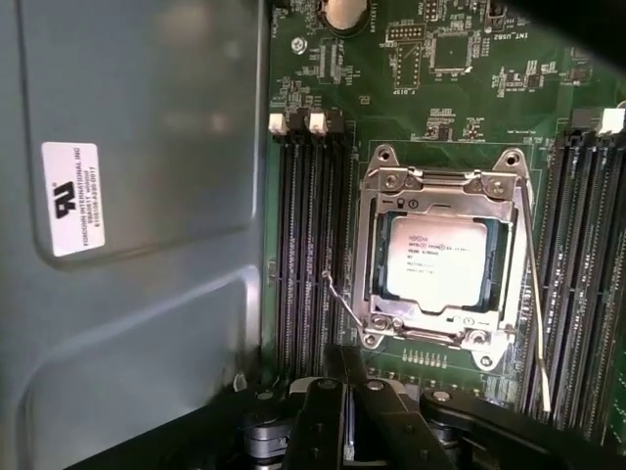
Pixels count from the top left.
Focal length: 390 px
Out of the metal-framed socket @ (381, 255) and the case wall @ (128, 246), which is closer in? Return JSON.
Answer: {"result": "case wall"}
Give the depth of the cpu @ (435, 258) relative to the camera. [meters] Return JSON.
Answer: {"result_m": 0.176}
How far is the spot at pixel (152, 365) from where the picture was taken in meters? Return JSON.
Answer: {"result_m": 0.147}
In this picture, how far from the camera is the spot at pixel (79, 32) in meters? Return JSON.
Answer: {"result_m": 0.101}
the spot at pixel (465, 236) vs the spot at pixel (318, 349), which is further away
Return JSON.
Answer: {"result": "spot at pixel (318, 349)"}
